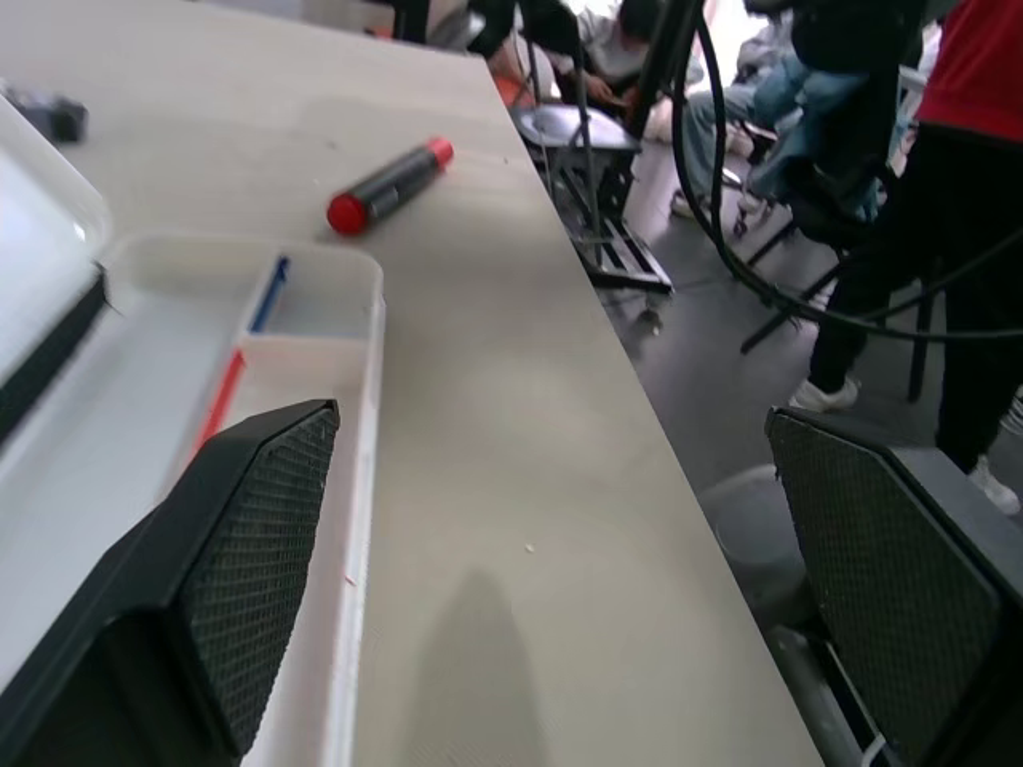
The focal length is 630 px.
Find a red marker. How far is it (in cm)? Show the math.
Position in the image: (390, 186)
Opposite edges: (379, 167), (403, 205)
Span in pixels = √((403 − 379)² + (205 − 167)²) = 45 px
Real span ≈ 2.1 cm
Distance = focal length × real span ÷ span in pixels = 630 × 2.1 ÷ 45 = 29.4 cm
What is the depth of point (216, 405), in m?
0.173
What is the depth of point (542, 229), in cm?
35.2
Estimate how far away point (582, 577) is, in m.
0.166
